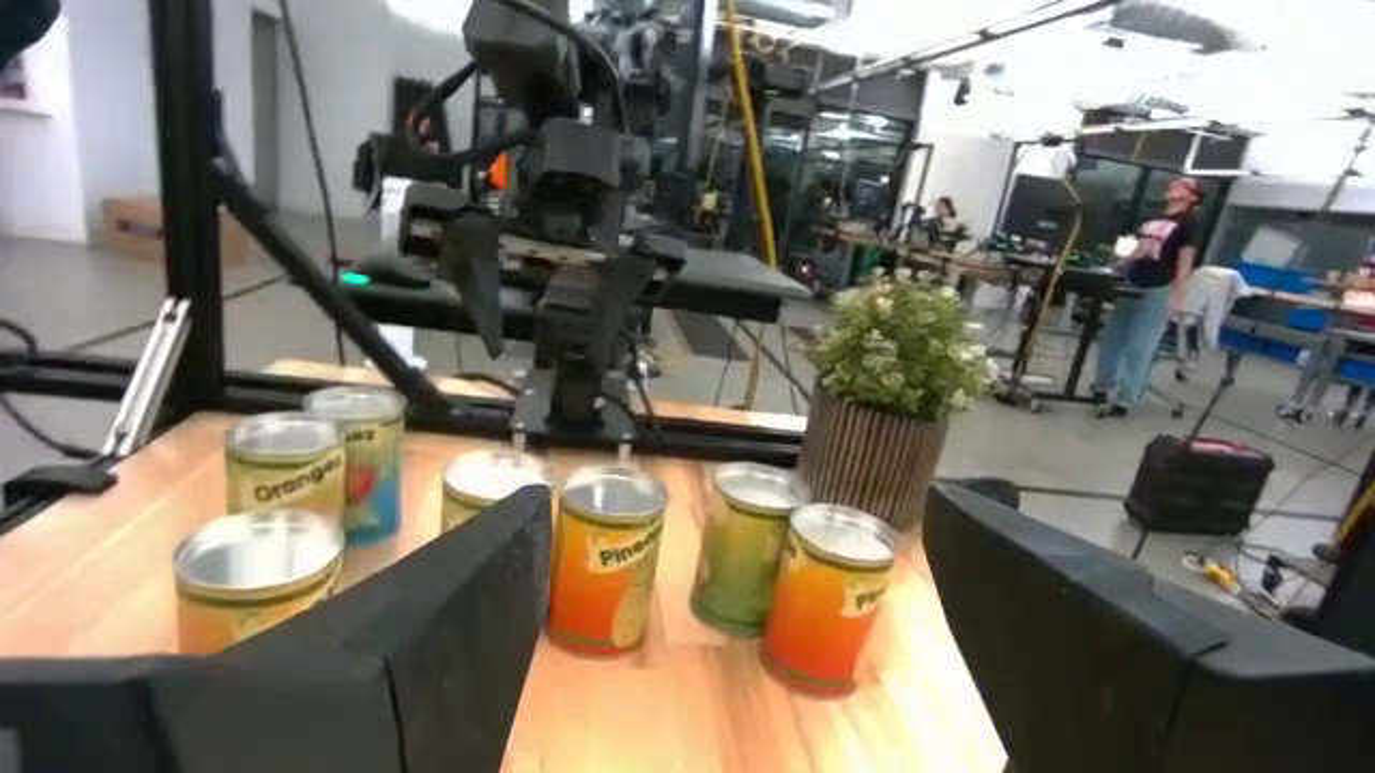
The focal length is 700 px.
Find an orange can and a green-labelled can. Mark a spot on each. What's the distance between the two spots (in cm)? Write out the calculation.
Orange can: at (843, 544), depth ≈ 40.4 cm
Green-labelled can: at (761, 492), depth ≈ 45.8 cm
Gap across the image ≈ 4.7 cm
Depth gap = 45.8 − 40.4 = 5.4 cm
Total distance = √(gap across the image² + depth gap²) = √(4.7² + 5.4²) = 7.2 cm
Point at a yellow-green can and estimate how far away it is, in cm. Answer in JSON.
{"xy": [488, 473], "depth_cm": 41.9}
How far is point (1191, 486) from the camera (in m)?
2.958
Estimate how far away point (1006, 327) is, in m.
5.023
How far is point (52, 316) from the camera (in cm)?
332.3
